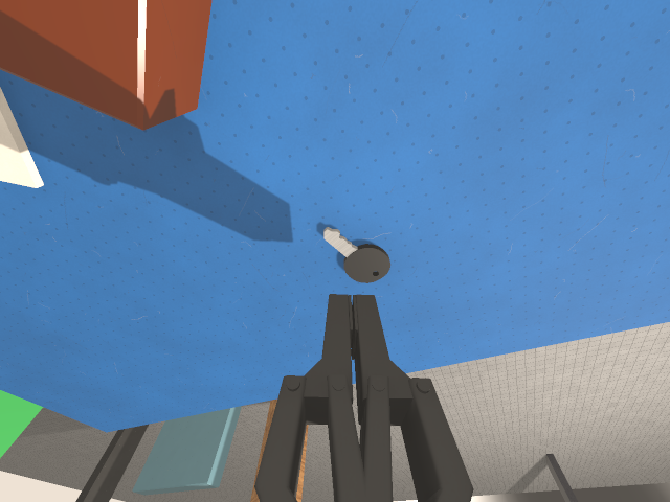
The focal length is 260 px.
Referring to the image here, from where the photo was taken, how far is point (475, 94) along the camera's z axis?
104 mm

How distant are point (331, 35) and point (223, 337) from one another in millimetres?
201

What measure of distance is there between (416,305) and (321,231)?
0.086 m

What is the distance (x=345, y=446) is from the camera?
7.4 centimetres

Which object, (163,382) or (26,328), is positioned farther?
(163,382)

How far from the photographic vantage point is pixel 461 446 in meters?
2.078

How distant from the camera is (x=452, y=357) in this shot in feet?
0.707

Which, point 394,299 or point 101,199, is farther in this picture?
point 394,299

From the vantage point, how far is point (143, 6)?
0.061 m

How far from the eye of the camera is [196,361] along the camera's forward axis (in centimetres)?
22.7

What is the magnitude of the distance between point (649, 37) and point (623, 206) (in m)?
0.074

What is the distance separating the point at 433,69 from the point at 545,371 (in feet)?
5.978

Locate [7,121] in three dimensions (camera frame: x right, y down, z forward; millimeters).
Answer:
(-136, -54, 110)

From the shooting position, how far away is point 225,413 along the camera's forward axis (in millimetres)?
1366

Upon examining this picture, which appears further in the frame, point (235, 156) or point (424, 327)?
point (424, 327)

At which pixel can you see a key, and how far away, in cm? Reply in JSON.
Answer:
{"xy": [359, 257], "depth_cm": 15.0}

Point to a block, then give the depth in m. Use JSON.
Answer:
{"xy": [110, 53], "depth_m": 0.066}

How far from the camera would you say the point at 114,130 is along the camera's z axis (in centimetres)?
11.4

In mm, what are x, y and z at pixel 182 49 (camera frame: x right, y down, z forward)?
(-47, -63, 82)
